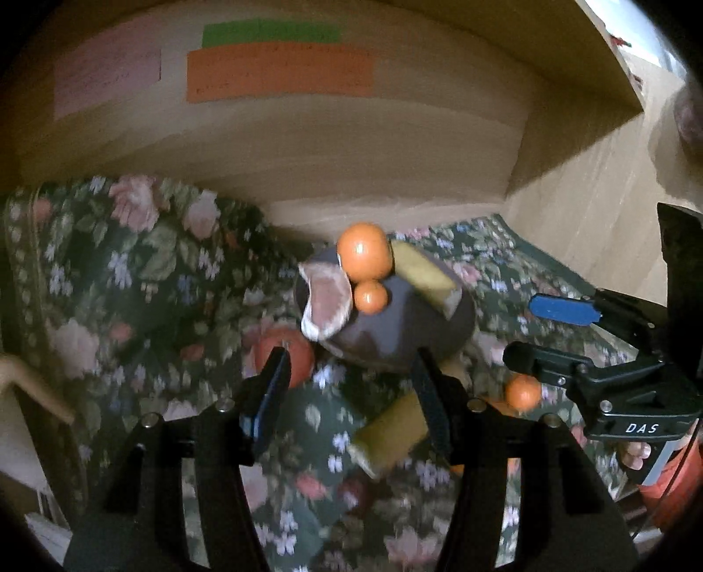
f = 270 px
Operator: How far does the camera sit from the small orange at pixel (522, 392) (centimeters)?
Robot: About 18.2 centimetres from the camera.
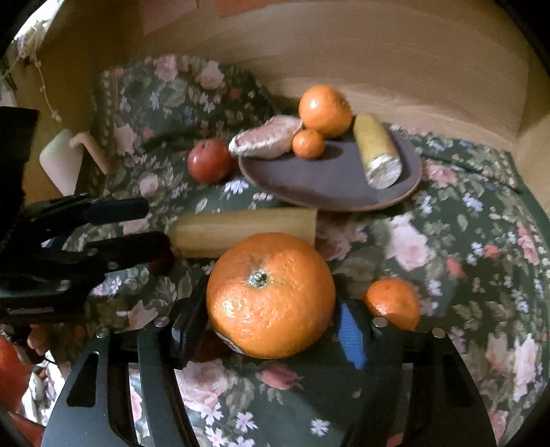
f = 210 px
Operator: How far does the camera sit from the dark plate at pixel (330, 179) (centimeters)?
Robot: About 19.1 centimetres from the camera.
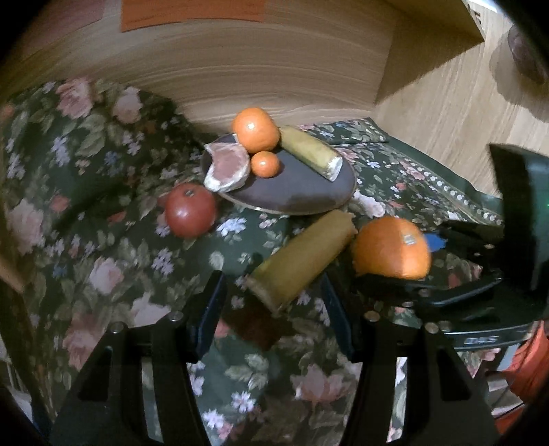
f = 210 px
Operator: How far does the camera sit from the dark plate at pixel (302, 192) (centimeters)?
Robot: About 23.6 centimetres from the camera.
